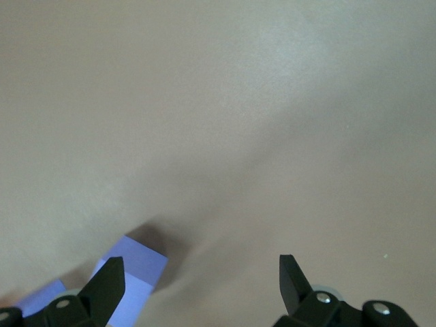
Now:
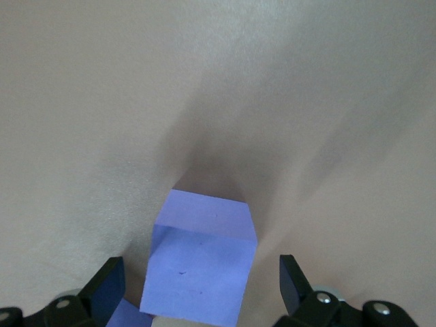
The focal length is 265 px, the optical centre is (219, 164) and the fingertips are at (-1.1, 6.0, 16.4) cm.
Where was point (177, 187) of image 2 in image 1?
[128, 235]
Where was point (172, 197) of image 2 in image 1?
[122, 241]
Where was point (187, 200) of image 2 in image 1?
[130, 247]
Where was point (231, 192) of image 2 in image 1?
[160, 248]
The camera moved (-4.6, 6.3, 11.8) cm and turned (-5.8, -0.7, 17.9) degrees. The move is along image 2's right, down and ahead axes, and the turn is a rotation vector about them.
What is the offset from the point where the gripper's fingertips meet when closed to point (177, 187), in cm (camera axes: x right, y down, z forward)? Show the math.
In image 1: (128, 235)
Lens distortion: small
With the camera's turn undone = (128, 235) rotated by (5.8, 0.7, -17.9) degrees = (155, 230)
Shift in y = 230 - 187 = 43 px
Pixels from centre = 230 - 164 = 66 px
Depth = (focal length * move down - pixels from centre * move ahead) / shift = (265 * 6.3 - 66 * 11.8) / 43 = (1669.5 - 778.8) / 43 = 890.7 / 43 = 20.7 cm
Right of the camera = (x - centre x) * depth / focal length = (177 - 219) * 20.7 / 265 = -3.3 cm
Down from the camera = (y - centre y) * depth / focal length = (187 - 164) * 20.7 / 265 = 1.8 cm
Offset = (right, down, depth) - fingertips = (-3.3, 1.8, 20.7) - (-1.1, 6.0, 16.4) = (-2.2, -4.2, 4.3) cm
Would the fingertips close on that exact spot? no
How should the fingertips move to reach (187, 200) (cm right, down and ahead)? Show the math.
In image 1: (130, 247)
Lens distortion: small
With the camera's turn undone = (130, 247) rotated by (5.8, 0.7, -17.9) degrees = (161, 240)
Shift in y = 240 - 200 = 40 px
Pixels from centre = 240 - 164 = 76 px
Depth = (focal length * move down - pixels from centre * move ahead) / shift = (265 * 6.3 - 76 * 11.8) / 40 = (1669.5 - 896.8) / 40 = 772.7 / 40 = 19.3 cm
Right of the camera = (x - centre x) * depth / focal length = (187 - 219) * 19.3 / 265 = -2.3 cm
Down from the camera = (y - centre y) * depth / focal length = (200 - 164) * 19.3 / 265 = 2.6 cm
Offset = (right, down, depth) - fingertips = (-2.3, 2.6, 19.3) - (-1.1, 6.0, 16.4) = (-1.2, -3.4, 2.9) cm
Would the fingertips close on that exact spot? no
